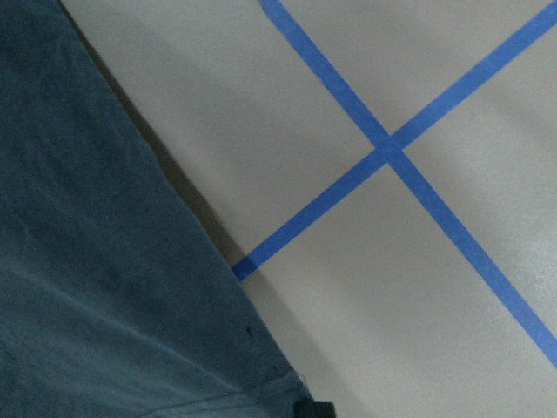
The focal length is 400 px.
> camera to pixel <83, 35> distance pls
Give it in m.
0.235 metres
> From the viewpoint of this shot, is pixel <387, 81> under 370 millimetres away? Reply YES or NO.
YES
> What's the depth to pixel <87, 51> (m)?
0.236 metres
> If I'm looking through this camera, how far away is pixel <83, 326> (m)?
0.221 metres
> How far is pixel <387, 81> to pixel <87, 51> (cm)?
17.4 centimetres
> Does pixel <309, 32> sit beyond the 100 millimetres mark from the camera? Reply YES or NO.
YES
